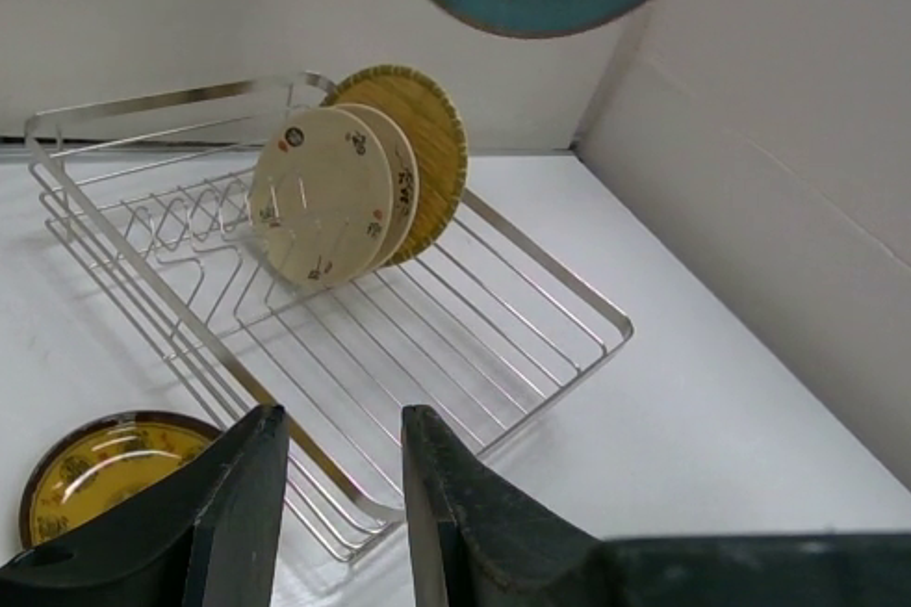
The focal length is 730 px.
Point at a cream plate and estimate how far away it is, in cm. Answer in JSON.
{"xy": [318, 201], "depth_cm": 62.2}
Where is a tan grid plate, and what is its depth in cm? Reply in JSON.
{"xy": [427, 119], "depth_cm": 61.7}
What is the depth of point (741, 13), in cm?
84.4
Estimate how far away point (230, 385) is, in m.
0.553
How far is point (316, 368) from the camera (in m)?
0.596
